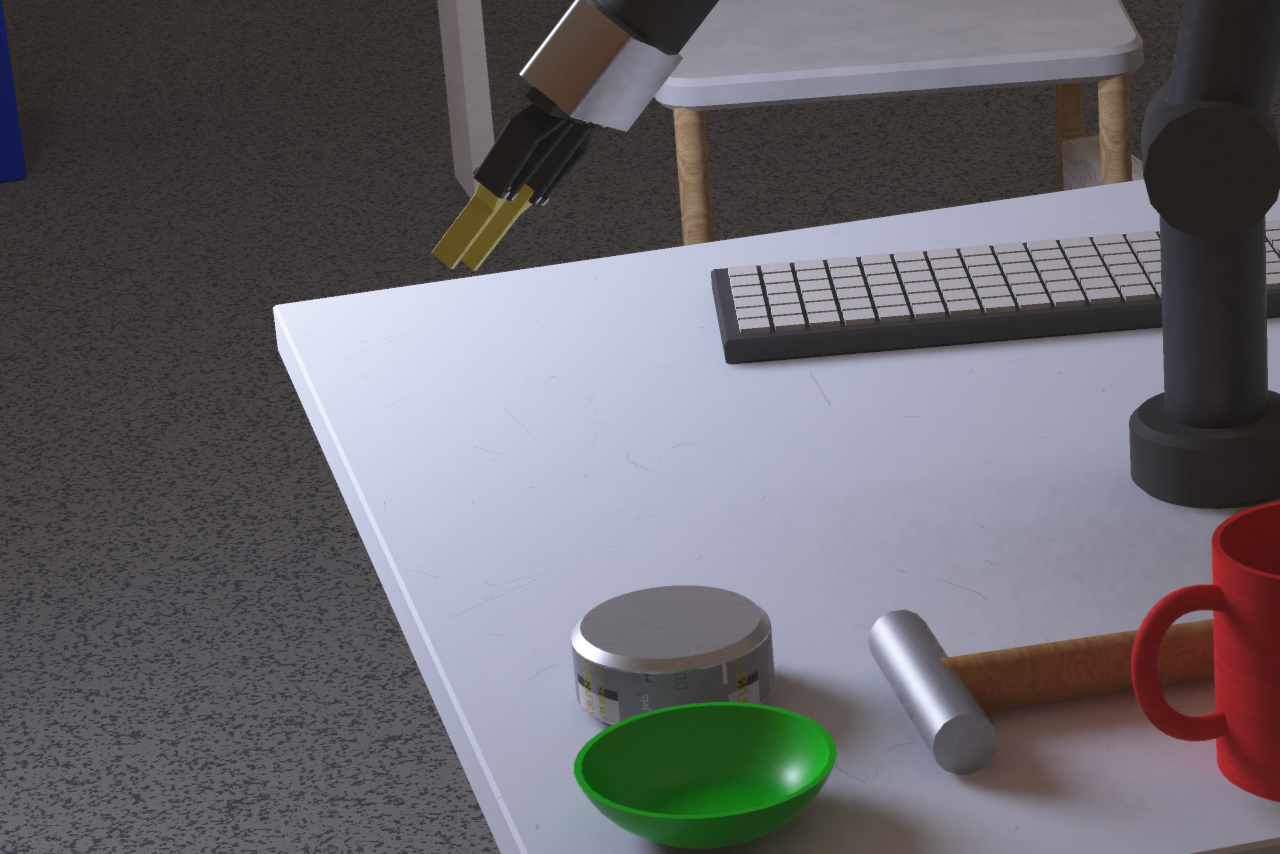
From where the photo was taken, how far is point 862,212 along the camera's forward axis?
4278 mm

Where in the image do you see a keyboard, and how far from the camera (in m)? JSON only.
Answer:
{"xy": [949, 296], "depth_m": 1.927}

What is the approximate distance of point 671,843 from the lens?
1.358 metres

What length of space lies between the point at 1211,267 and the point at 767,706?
34.9 centimetres

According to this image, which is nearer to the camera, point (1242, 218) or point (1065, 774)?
point (1065, 774)

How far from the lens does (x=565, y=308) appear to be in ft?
6.605

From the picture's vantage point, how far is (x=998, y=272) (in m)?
1.959

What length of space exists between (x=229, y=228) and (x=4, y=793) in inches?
62.59

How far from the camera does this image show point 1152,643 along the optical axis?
1.365 metres

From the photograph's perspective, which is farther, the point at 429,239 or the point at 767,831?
the point at 429,239

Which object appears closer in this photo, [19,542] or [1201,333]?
[1201,333]

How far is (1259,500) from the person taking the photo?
165.4cm

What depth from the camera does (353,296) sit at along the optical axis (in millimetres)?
2065

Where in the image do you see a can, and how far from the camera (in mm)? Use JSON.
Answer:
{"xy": [671, 651], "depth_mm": 1466}

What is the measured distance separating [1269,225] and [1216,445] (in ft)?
1.273

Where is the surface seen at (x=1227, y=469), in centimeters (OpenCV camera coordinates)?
(27.4, 2.0, 164.6)

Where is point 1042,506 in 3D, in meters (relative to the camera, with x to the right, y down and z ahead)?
(0.191, 0.038, 1.677)

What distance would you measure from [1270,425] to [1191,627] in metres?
0.214

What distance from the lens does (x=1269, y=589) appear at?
4.404ft
